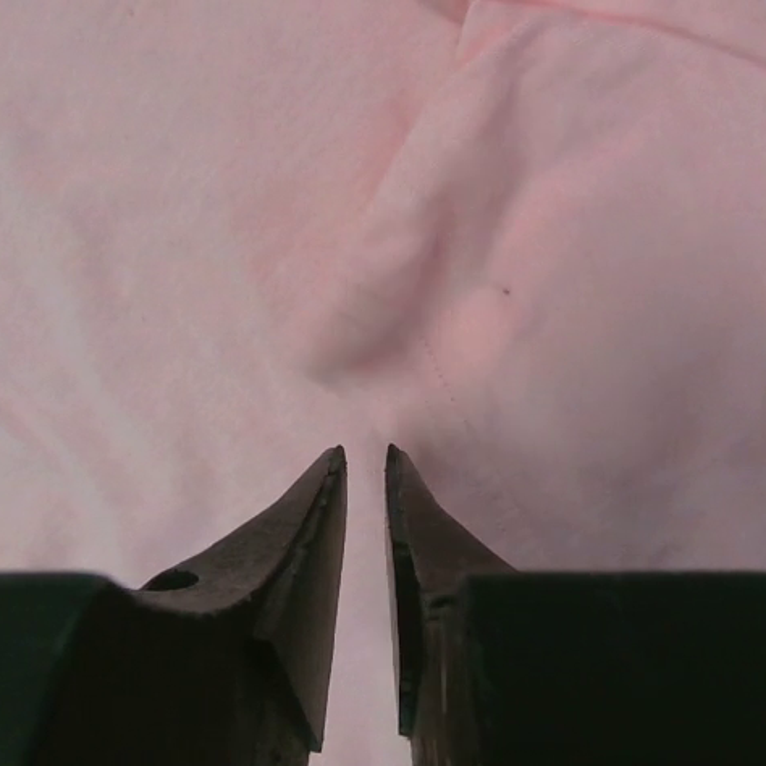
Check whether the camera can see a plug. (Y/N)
N
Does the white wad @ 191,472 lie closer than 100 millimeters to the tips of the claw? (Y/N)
I don't see a white wad.
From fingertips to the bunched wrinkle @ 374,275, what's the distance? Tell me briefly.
I estimate 45 millimeters.
